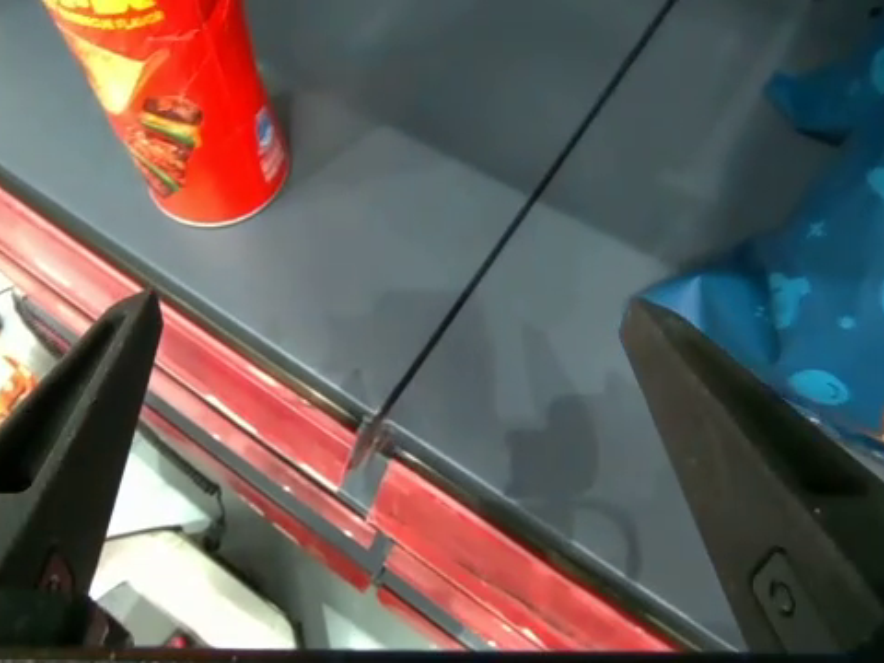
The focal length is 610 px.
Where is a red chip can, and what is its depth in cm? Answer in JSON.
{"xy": [161, 48], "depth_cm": 18.6}
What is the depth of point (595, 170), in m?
0.273
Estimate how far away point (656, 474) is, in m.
0.212
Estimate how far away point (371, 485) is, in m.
0.245
